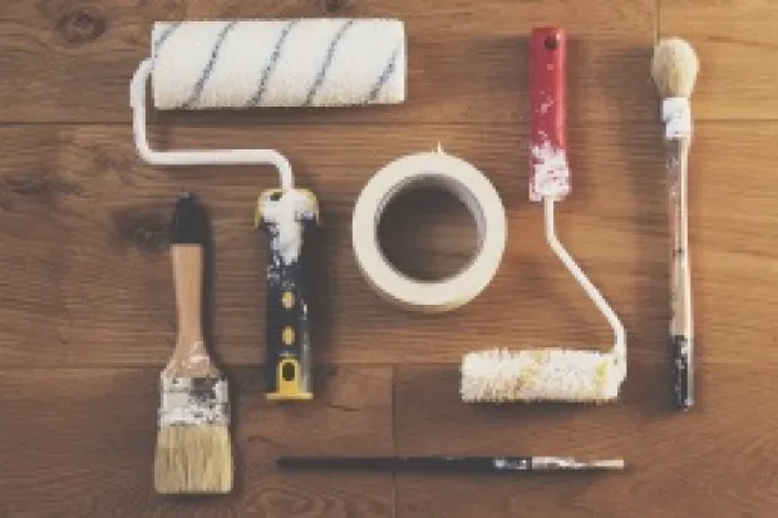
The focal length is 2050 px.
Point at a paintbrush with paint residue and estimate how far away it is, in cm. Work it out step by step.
Pixel: (676, 146)
Edges: (674, 38), (684, 409)
Size in the image = sqrt((684 - 674)**2 + (409 - 38)**2) = 371 px
Actual size ~ 26.4 cm
Distance from the camera = focal length * actual size / size in the image = 2050 * 26.4 / 371 = 145.9 cm
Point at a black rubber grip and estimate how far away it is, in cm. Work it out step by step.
Pixel: (287, 316)
Edges: (272, 198), (287, 399)
Size in the image = sqrt((287 - 272)**2 + (399 - 198)**2) = 202 px
Actual size ~ 14.2 cm
Distance from the camera = focal length * actual size / size in the image = 2050 * 14.2 / 202 = 144.1 cm
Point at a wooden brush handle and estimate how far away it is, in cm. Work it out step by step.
Pixel: (679, 274)
Edges: (676, 141), (684, 407)
Size in the image = sqrt((684 - 676)**2 + (407 - 141)**2) = 266 px
Actual size ~ 18.8 cm
Distance from the camera = focal length * actual size / size in the image = 2050 * 18.8 / 266 = 144.9 cm
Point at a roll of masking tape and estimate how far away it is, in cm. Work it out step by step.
Pixel: (468, 196)
Edges: (423, 311), (438, 149)
Size in the image = sqrt((438 - 423)**2 + (311 - 149)**2) = 163 px
Actual size ~ 11.3 cm
Distance from the camera = focal length * actual size / size in the image = 2050 * 11.3 / 163 = 142.1 cm
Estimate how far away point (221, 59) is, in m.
1.47
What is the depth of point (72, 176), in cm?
150.6
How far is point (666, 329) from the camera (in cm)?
147.0
